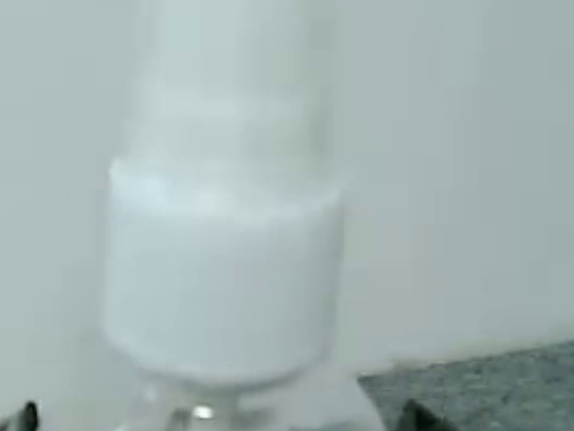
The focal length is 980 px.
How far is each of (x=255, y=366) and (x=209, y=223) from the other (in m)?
0.016

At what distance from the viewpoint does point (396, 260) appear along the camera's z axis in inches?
19.83

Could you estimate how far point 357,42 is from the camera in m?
0.433

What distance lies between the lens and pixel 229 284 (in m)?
0.099

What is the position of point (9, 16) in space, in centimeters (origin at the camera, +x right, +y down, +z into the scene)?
(-10.9, -7.9, 38.3)

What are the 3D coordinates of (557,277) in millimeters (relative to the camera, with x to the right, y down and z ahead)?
(141, 33, 538)

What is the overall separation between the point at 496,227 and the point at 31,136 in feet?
0.788

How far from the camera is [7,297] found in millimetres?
453

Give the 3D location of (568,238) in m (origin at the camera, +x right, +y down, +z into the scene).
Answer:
(0.144, 0.012, 0.530)

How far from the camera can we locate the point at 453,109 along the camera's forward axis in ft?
1.529

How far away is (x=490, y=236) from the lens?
1.690 feet

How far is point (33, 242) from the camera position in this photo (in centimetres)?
44.1

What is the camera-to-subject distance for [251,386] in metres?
0.102

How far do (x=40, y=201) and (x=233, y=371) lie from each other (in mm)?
345

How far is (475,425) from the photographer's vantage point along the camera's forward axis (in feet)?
1.496
